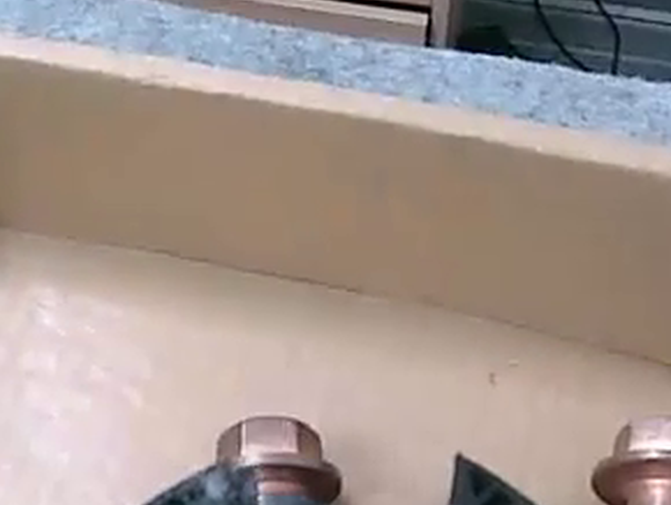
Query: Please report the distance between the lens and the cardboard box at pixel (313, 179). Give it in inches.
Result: roughly 6.7 in
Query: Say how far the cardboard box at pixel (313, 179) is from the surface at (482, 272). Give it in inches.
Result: roughly 1.3 in
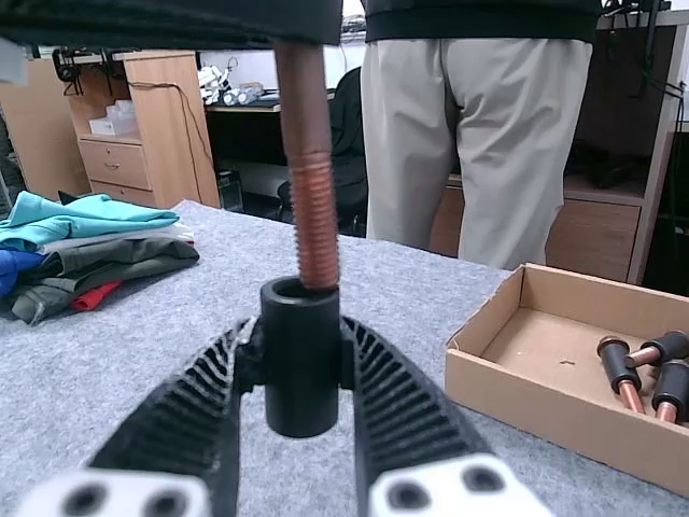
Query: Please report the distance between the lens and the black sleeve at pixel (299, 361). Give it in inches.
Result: roughly 4.5 in
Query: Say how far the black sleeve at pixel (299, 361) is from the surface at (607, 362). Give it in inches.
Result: roughly 11.5 in
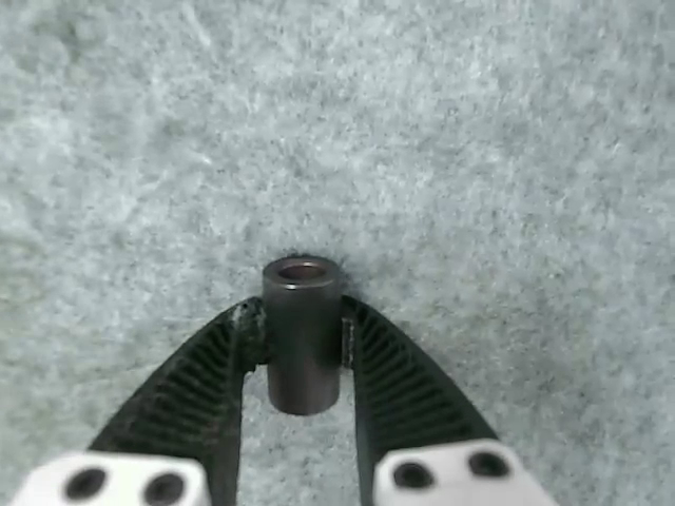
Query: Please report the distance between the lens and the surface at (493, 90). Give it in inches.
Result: roughly 4.3 in
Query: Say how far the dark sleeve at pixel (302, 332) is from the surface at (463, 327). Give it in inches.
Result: roughly 1.7 in
